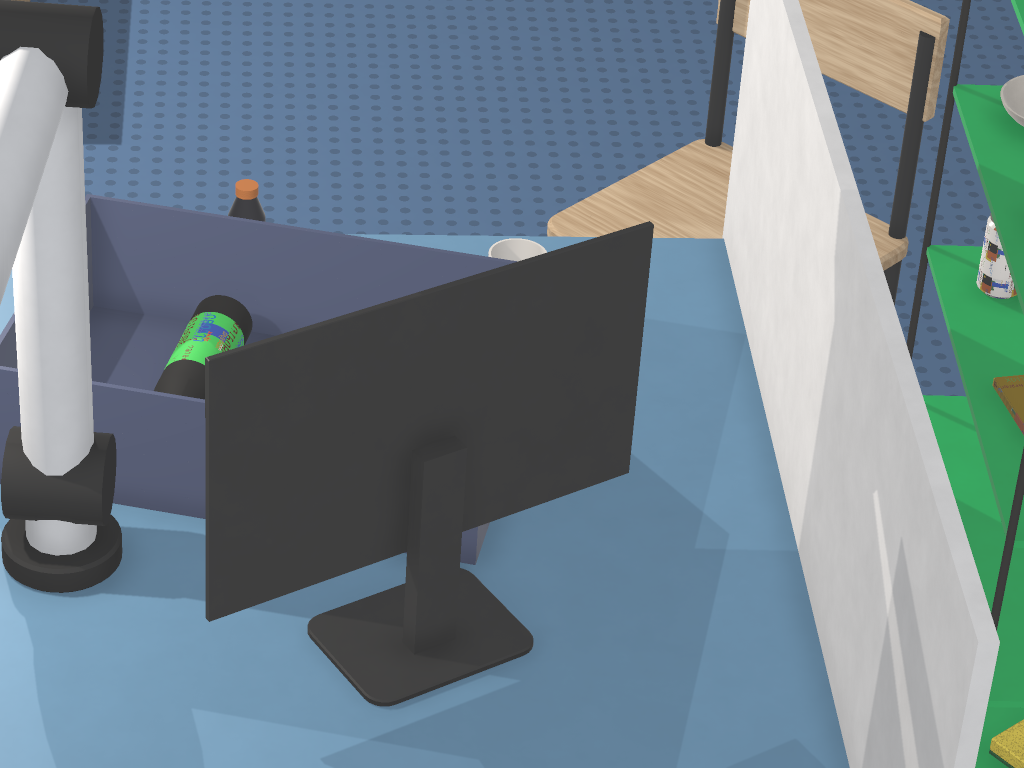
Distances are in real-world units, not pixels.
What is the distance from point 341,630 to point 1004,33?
331.6 centimetres

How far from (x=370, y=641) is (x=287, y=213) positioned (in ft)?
7.43

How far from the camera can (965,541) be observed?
9.207 feet

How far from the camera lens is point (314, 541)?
10.481 feet

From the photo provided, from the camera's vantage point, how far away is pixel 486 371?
10.523 feet

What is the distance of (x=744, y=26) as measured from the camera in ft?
15.63

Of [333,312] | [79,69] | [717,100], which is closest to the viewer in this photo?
[79,69]

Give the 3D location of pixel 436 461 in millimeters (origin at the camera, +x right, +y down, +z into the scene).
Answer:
(-81, 83, 3197)

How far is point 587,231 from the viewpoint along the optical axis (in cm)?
466.7

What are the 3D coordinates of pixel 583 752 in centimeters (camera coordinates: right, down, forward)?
(7.8, 40.2, 324.0)

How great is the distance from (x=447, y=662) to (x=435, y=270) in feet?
2.03

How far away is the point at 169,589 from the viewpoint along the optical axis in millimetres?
3426

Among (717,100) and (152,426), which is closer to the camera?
(152,426)

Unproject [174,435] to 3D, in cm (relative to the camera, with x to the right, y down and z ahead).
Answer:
(-39.5, 6.0, 347.6)

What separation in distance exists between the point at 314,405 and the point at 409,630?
0.36 metres

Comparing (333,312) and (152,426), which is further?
(333,312)

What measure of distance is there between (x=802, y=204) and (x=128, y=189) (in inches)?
89.92

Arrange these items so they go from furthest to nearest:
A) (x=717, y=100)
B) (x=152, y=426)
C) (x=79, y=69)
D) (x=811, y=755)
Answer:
(x=717, y=100) → (x=152, y=426) → (x=811, y=755) → (x=79, y=69)

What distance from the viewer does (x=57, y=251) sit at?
124.42 inches

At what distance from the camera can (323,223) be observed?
18.053ft

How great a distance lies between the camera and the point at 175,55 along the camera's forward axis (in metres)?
5.99

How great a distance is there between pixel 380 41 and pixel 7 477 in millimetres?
2874

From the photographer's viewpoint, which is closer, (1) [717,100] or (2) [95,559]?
(2) [95,559]
